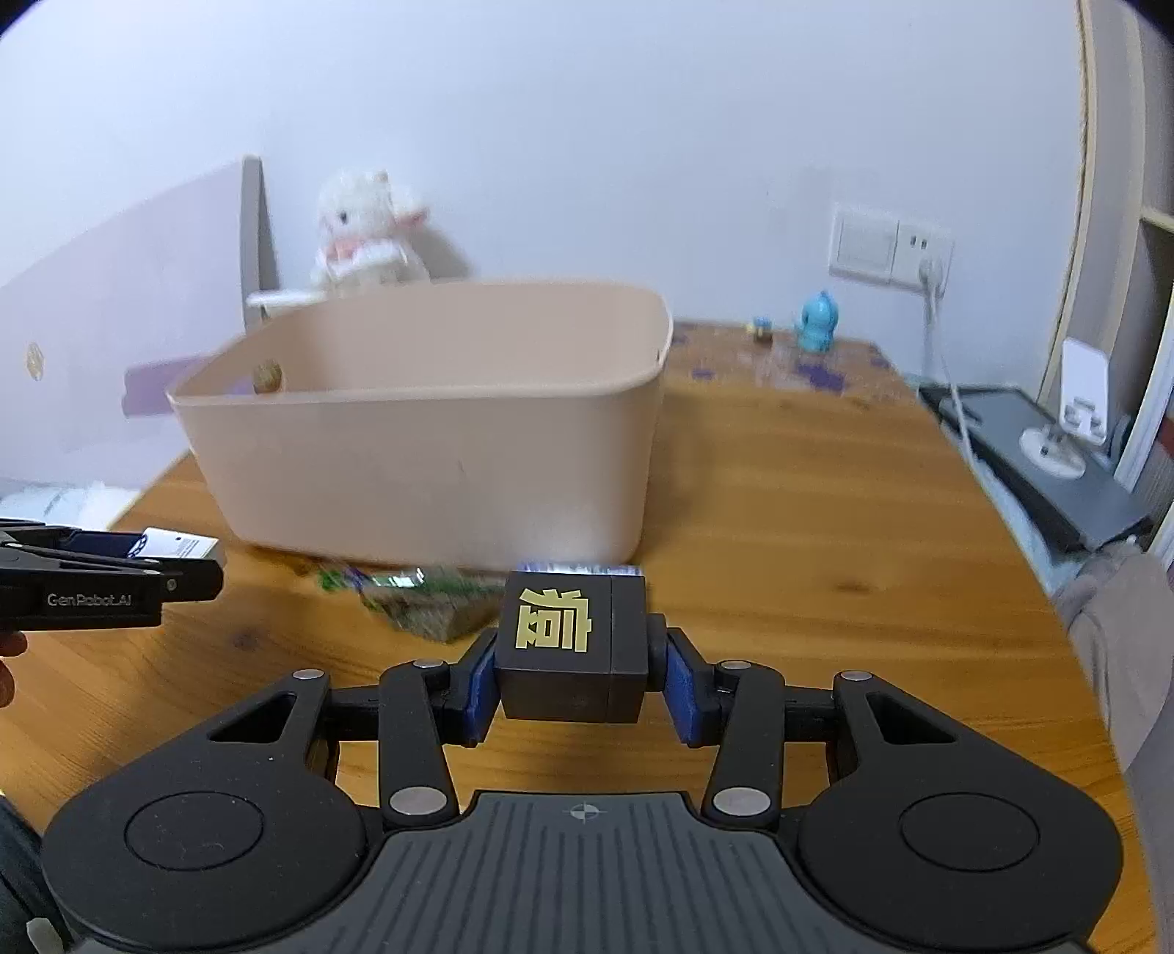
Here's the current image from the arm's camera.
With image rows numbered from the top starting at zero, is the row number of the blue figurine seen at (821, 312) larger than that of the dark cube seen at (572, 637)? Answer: no
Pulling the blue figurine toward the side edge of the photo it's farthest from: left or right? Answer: left
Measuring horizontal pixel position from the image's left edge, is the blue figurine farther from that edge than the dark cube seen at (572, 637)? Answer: yes
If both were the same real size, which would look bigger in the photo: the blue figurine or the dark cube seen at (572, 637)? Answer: the dark cube
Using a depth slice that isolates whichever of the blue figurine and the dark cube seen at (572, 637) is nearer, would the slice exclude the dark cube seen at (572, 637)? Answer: no
